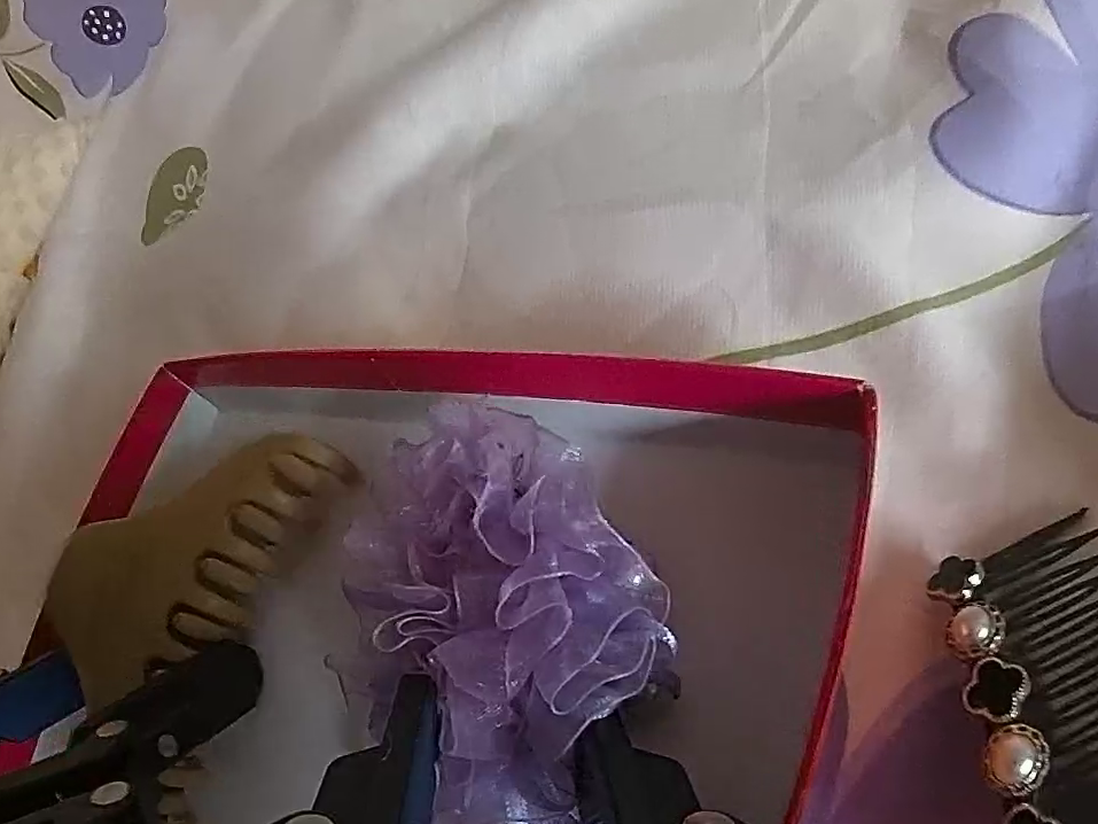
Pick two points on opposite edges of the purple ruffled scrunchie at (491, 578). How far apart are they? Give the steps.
Real size ≈ 5.4 cm
Edges: (369, 698), (637, 554)
Size in pixels = √((637 - 369)² + (698 - 554)²) = 304 px
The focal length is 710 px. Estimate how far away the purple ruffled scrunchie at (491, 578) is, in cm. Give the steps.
Distance from the camera = focal length · real size / size in pixels = 710 · 5.4 / 304 = 12.6 cm
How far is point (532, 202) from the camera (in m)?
0.180
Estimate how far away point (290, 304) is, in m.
0.222
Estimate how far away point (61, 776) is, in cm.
10.7
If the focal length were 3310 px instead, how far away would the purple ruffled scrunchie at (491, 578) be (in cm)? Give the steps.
Distance from the camera = focal length · real size / size in pixels = 3310 · 5.4 / 304 = 58.8 cm
